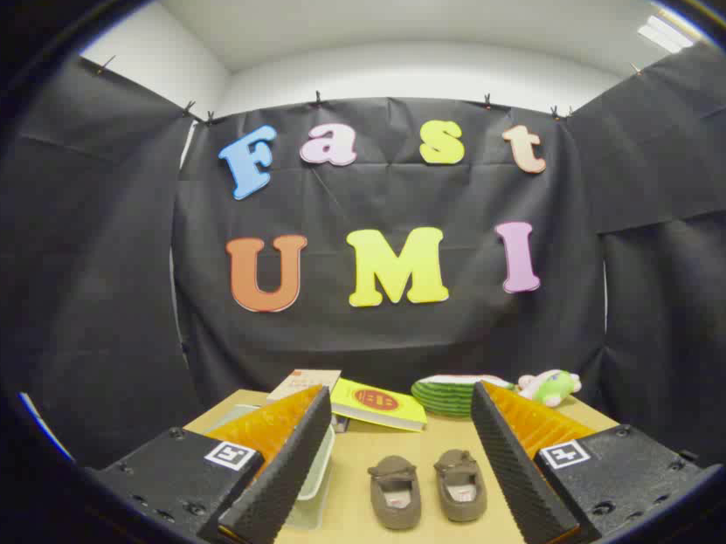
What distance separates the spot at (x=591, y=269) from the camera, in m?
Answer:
about 0.863 m
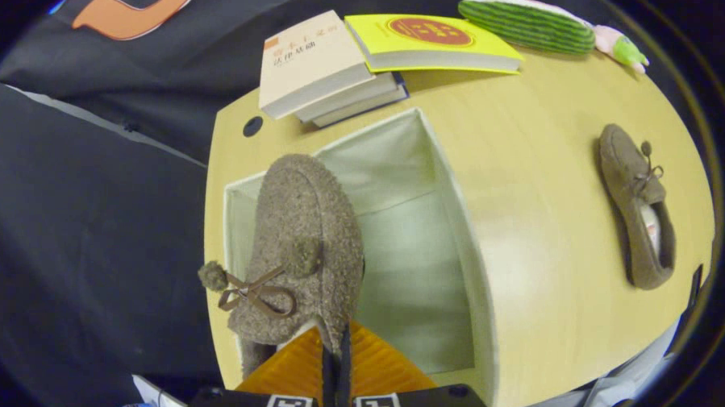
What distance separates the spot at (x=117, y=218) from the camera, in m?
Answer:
about 0.503 m
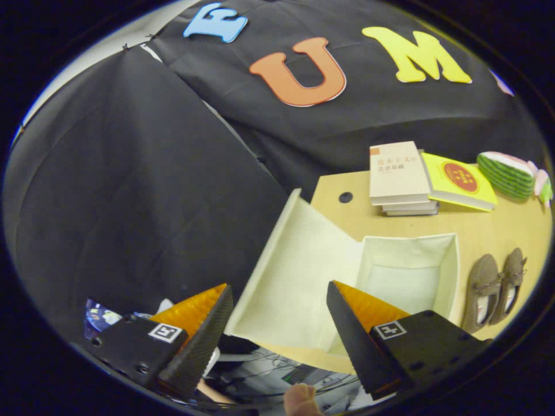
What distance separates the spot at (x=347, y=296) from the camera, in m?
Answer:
about 0.112 m
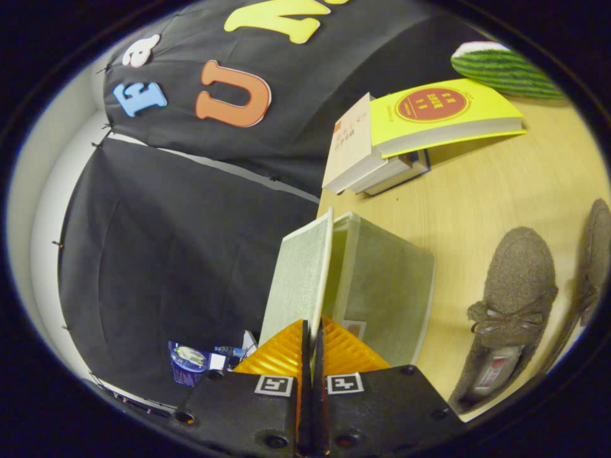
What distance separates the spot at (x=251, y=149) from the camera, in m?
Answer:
about 0.848 m
